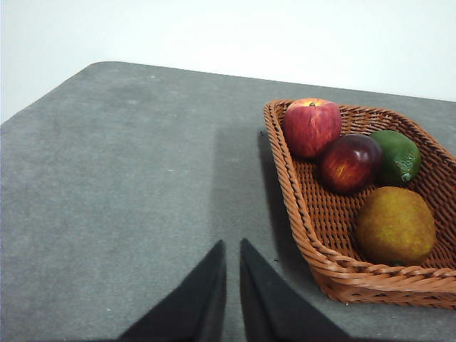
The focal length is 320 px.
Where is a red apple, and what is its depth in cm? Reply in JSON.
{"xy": [312, 120], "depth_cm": 36.2}
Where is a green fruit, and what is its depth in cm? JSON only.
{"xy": [401, 156], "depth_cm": 34.2}
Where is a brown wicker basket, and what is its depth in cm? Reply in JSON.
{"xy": [322, 215], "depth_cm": 31.6}
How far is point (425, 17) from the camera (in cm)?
63.5
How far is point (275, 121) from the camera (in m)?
0.37
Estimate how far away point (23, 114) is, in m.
0.43
